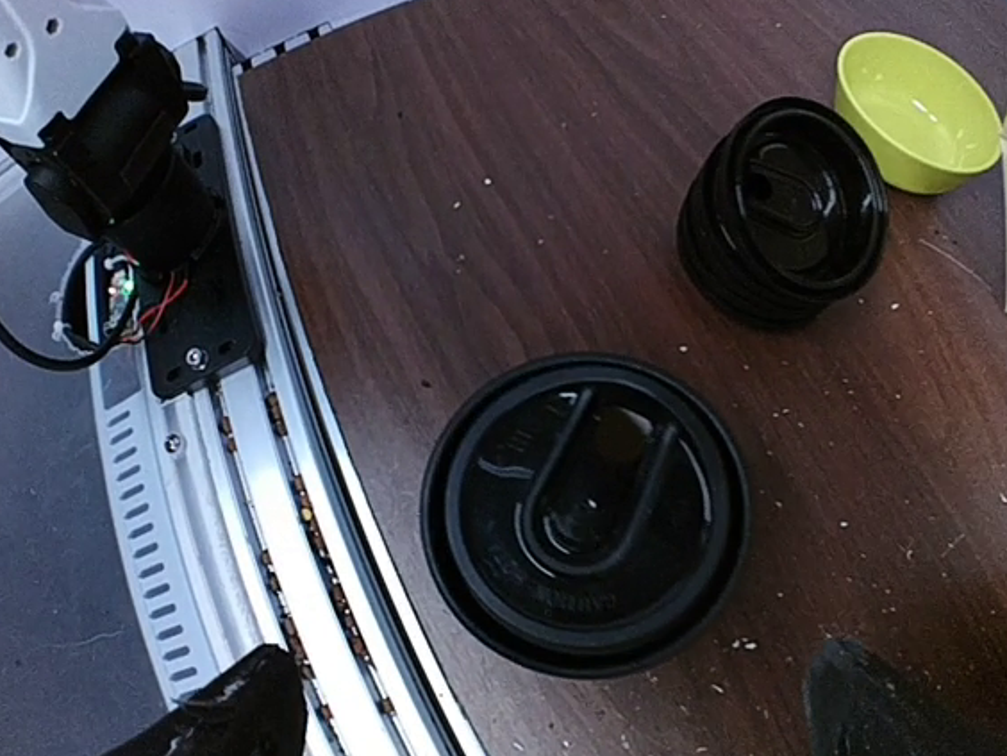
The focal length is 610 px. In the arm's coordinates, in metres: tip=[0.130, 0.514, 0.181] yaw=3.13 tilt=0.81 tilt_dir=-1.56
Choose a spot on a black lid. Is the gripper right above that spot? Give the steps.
Black lid: pixel (586, 495)
Going straight down, the gripper lands at: (561, 661)
Gap right in the picture ≈ 0.007 m
Gap up in the picture ≈ 0.041 m
Picture right, in the arm's axes = (cos(yaw), sin(yaw)) = (cos(3.13), sin(3.13)) = (-1.000, 0.012)
Picture up, in the arm's axes = (-sin(yaw), cos(yaw)) = (-0.012, -1.000)
Move = gap right × picture right + gap up × picture up = 0.007 × (-1.000, 0.012) + 0.041 × (-0.012, -1.000) = (-0.007, -0.041) m
Goal = tip + move = (0.130, 0.514) + (-0.007, -0.041) = (0.123, 0.473) m
Length of the move = √((-0.007)² + (-0.041)²) = 0.042 m
Lined up (within 0.02 m)? 0.042 ≥ 0.02, so no
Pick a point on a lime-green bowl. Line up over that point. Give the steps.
Lime-green bowl: pixel (927, 124)
Going straight down, the gripper lands at: (561, 661)
Gap right in the picture ≈ 0.246 m
Gap up in the picture ≈ 0.280 m
Picture right, in the arm's axes = (cos(yaw), sin(yaw)) = (cos(3.13), sin(3.13)) = (-1.000, 0.012)
Picture up, in the arm's axes = (-sin(yaw), cos(yaw)) = (-0.012, -1.000)
Move = gap right × picture right + gap up × picture up = 0.246 × (-1.000, 0.012) + 0.280 × (-0.012, -1.000) = (-0.249, -0.277) m
Goal = tip + move = (0.130, 0.514) + (-0.249, -0.277) = (-0.119, 0.237) m
Length of the move = √((-0.249)² + (-0.277)²) = 0.372 m
Already lined up (within 0.02 m)? 0.372 ≥ 0.02, so no
